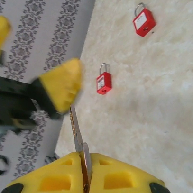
Distance of the beige marbled worktop near (176,119) from the lens (cm)? No need to be exact.
29
Going by depth from the camera, is the surface at (77,2) the nearer one relative to the surface at (15,74)?
No.
Depth to the surface at (14,184), please. I need it in cm. No need to be exact.
6
I'd like the distance from the camera to the surface at (189,3). I need it in cm. No need to be exact.
33
Who is nearer to the camera, the surface at (76,173) or the surface at (57,47)?
surface at (76,173)
